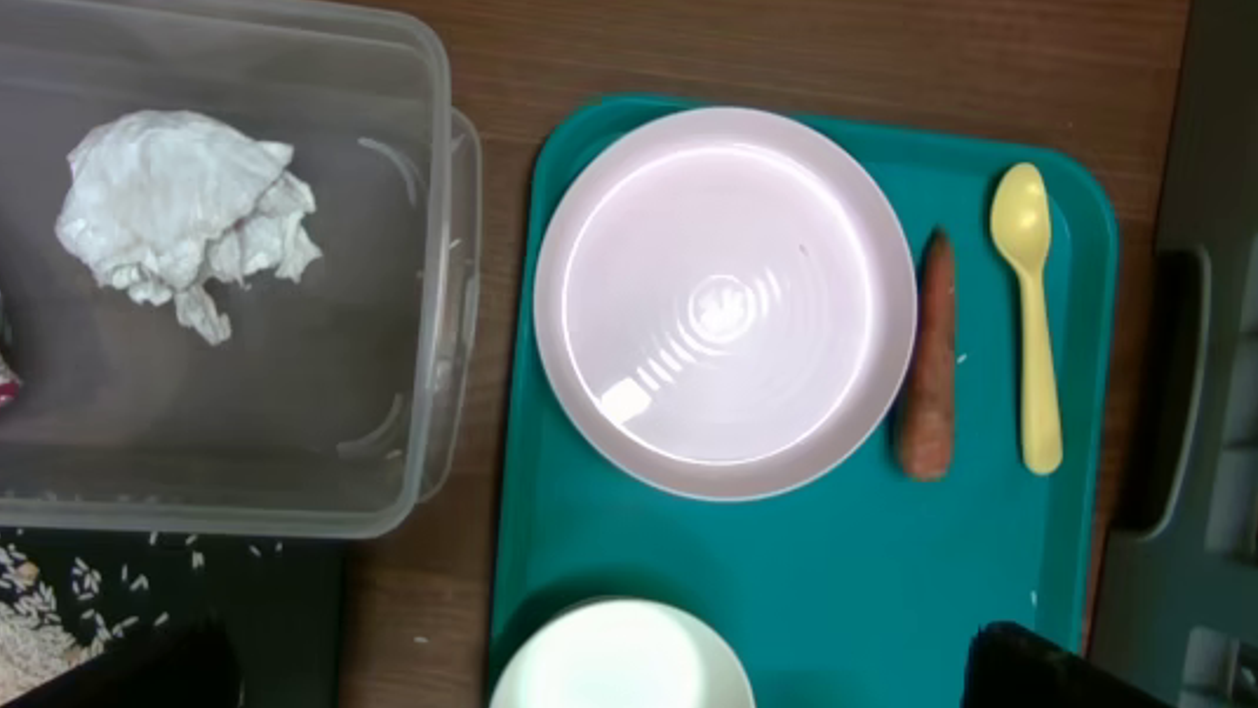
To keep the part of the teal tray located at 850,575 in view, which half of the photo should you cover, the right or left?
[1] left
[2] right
1
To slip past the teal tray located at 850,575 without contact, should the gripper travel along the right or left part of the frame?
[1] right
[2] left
2
